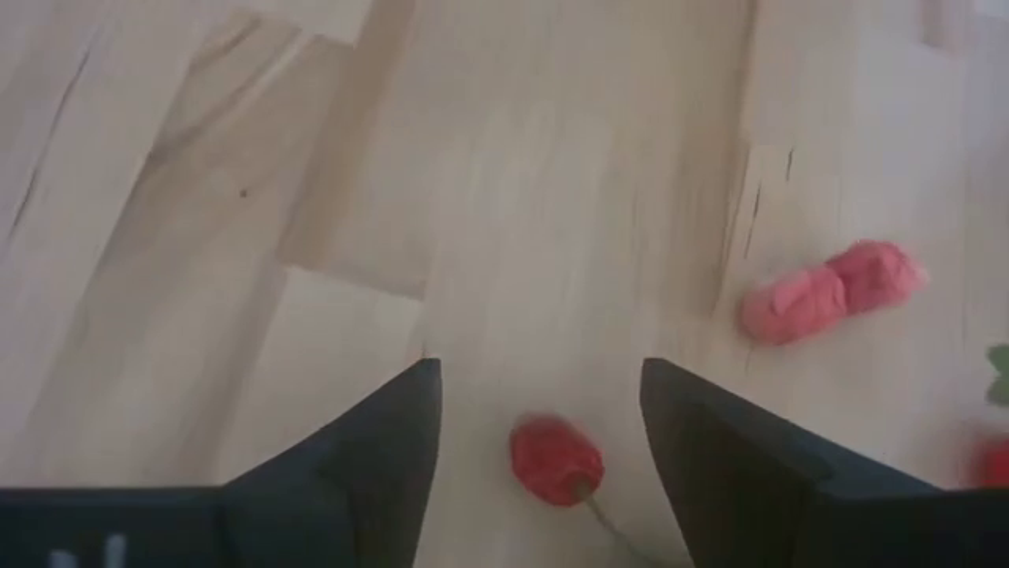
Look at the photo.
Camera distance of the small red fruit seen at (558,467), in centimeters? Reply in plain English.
Looking through the camera, the small red fruit seen at (558,467) is about 13.6 centimeters away.

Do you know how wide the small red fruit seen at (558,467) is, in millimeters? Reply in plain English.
Side to side, the width of the small red fruit seen at (558,467) is about 27 millimeters.

